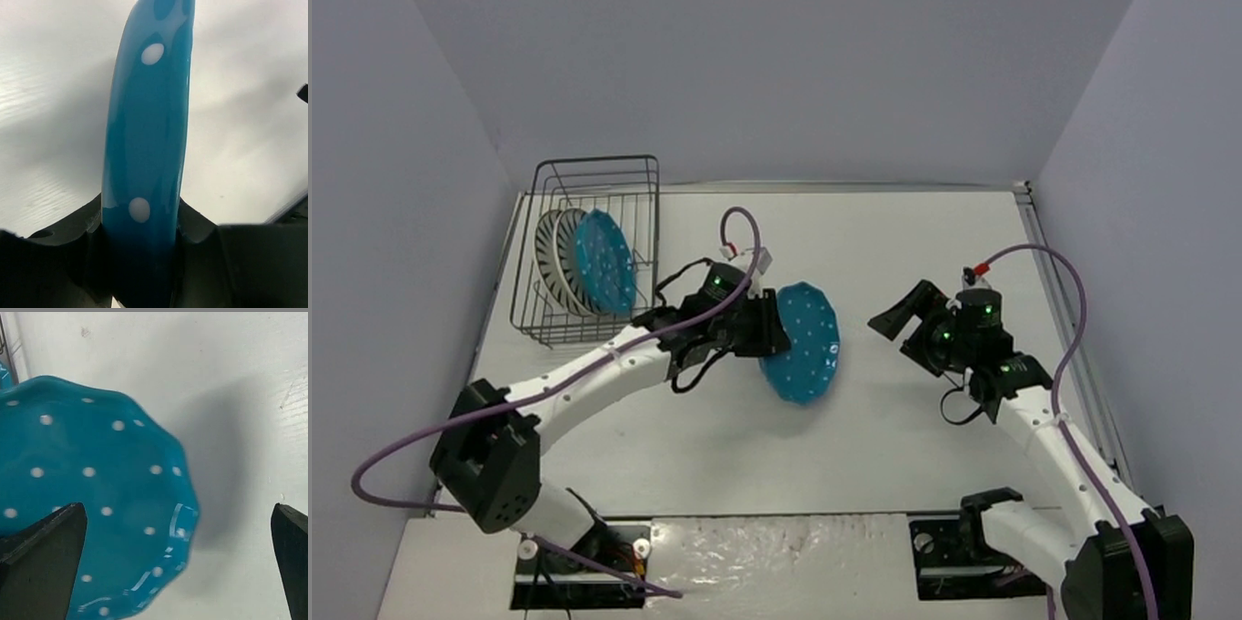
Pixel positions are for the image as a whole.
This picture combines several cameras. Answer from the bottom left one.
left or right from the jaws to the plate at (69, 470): left
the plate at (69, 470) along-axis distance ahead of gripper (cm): 8
